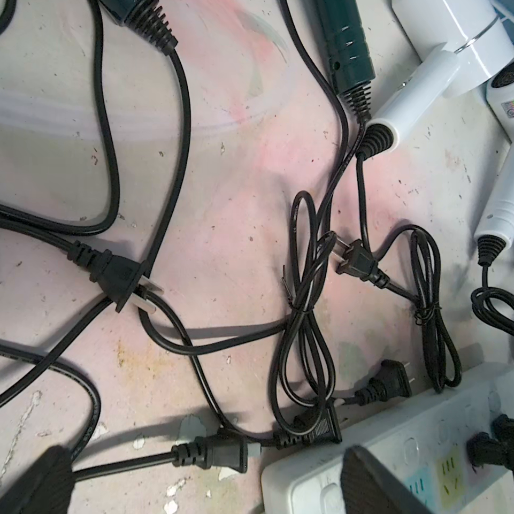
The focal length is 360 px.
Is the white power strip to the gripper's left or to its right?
right
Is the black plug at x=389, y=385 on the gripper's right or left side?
right
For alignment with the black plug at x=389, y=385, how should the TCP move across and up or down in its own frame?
right: 14.1 cm, down: 12.9 cm
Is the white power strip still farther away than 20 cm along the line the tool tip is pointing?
nope
